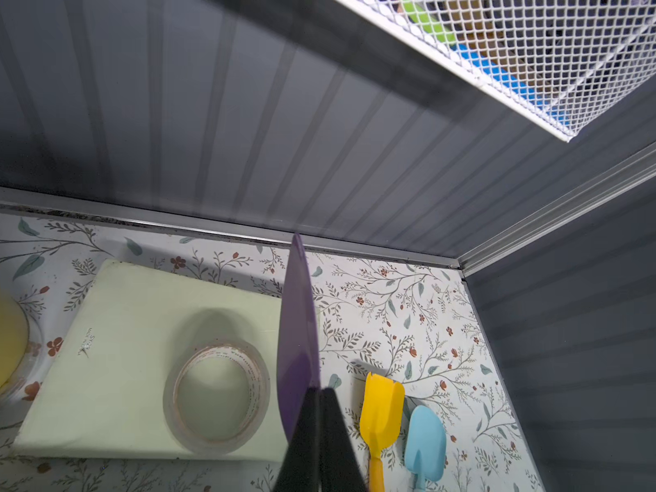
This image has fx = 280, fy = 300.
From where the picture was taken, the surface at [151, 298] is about 0.304 m away.
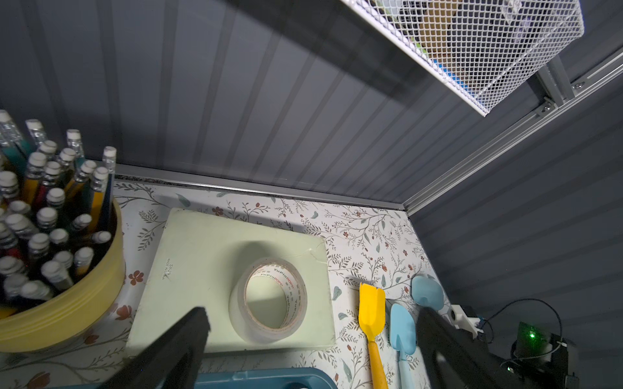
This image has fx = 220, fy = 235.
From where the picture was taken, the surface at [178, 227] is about 0.309 m away.
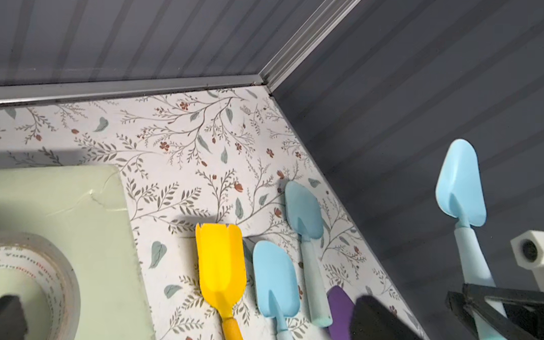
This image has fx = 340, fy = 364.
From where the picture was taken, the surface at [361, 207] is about 0.743 m away.
